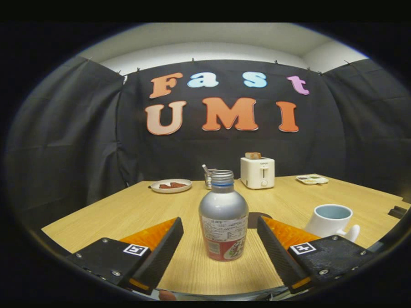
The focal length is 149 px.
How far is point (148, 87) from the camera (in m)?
0.733
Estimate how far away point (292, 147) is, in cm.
77.8
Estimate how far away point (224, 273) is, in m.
0.156
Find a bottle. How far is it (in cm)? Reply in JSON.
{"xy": [223, 217], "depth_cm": 16.2}
